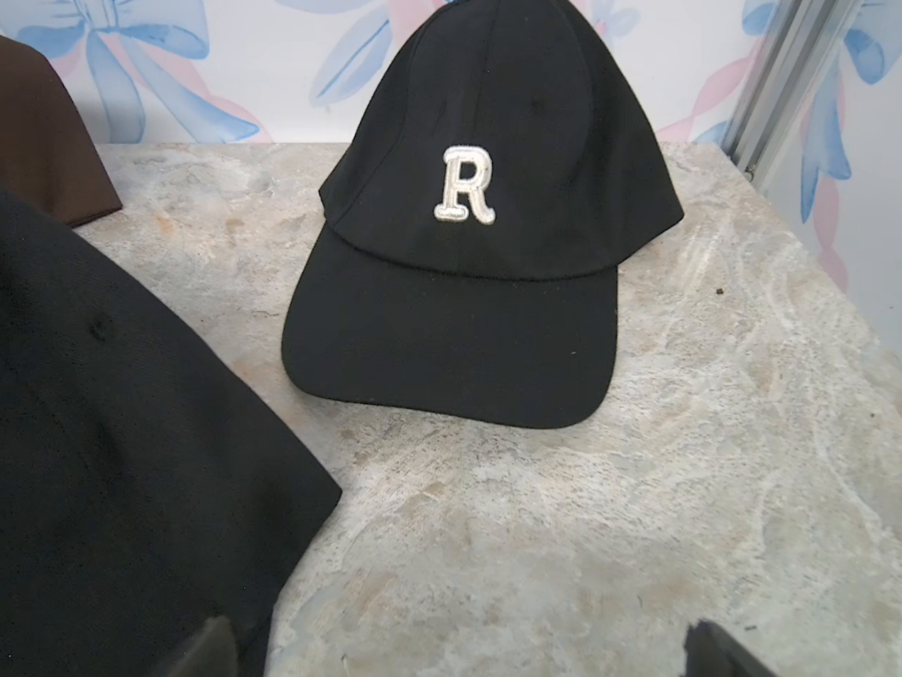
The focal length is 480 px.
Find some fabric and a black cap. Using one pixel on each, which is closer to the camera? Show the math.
Fabric: at (68, 494), depth: about 14.4 cm
Black cap: at (451, 310), depth: about 22.9 cm
Depths: 14.4 < 22.9
Answer: fabric
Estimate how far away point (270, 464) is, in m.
0.171
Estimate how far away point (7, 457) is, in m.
0.135
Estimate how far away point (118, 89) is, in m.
0.368
